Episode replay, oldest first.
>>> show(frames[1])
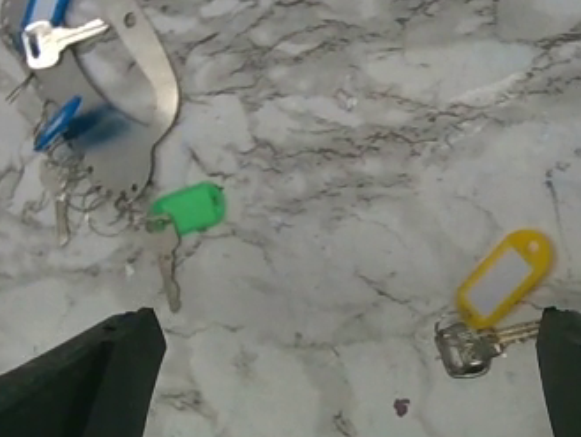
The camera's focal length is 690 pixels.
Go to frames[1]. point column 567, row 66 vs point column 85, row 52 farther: point column 85, row 52
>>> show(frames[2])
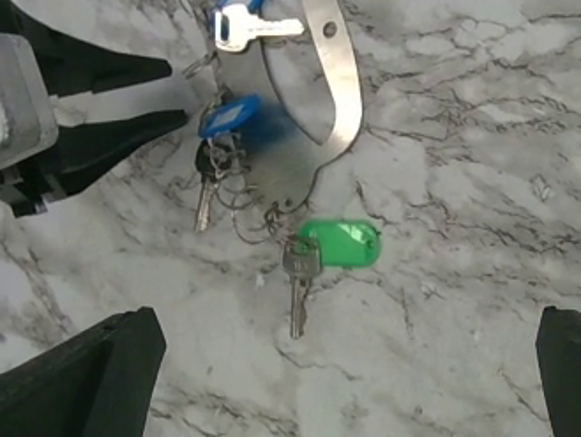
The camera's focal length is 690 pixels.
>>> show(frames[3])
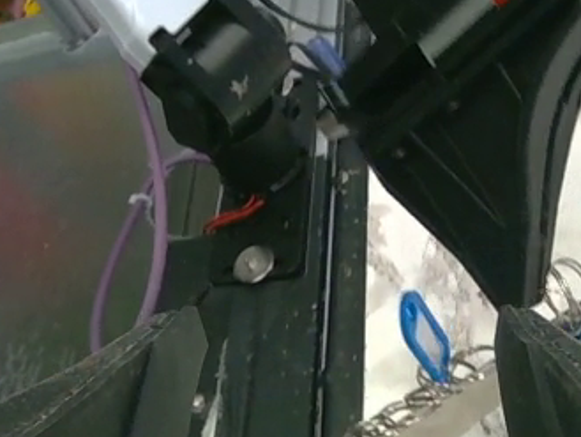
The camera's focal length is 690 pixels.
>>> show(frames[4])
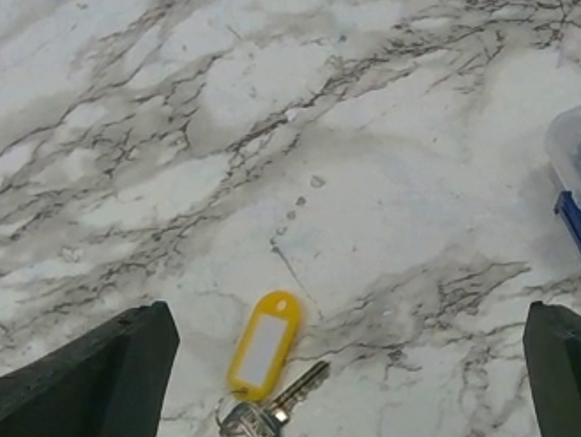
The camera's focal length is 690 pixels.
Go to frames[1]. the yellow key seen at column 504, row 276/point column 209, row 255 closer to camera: yellow key seen at column 504, row 276
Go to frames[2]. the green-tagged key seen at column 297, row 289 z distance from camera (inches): 14.1
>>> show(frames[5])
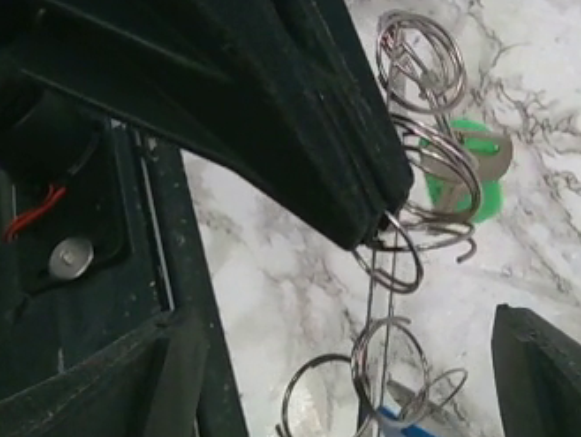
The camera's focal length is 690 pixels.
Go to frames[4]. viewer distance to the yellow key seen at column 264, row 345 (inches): 11.6
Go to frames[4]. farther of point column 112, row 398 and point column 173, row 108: point column 173, row 108
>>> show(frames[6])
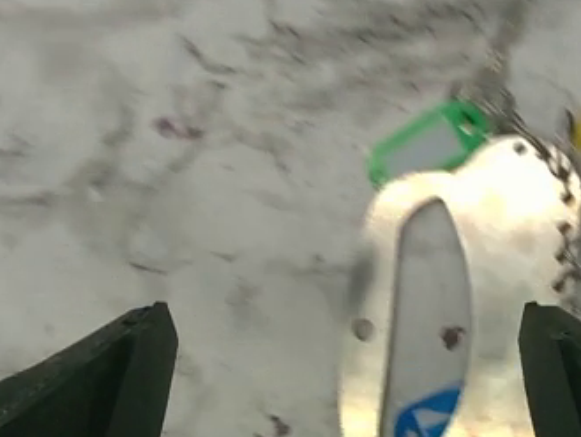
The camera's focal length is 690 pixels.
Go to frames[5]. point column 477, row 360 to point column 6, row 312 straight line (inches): 11.2
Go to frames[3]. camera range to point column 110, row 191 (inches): 23.8
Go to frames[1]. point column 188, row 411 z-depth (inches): 15.0
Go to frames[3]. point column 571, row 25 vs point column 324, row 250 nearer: point column 571, row 25
